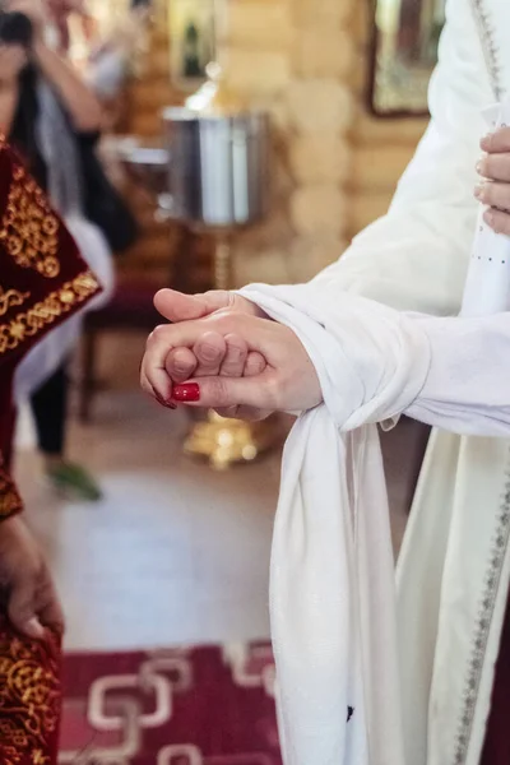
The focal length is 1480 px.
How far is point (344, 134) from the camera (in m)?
5.138
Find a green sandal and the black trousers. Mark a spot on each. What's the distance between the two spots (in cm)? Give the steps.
Green sandal: at (74, 482), depth ≈ 486.9 cm
Black trousers: at (51, 412), depth ≈ 487.1 cm
Gap across the image ≈ 24.3 cm
Depth gap = 487.1 - 486.9 = 0.2 cm
Distance = sqrt(gap across the image^2 + depth gap^2) = sqrt(24.3^2 + 0.2^2) = 24.3 cm
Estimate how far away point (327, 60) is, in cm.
508.0
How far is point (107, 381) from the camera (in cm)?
596.4
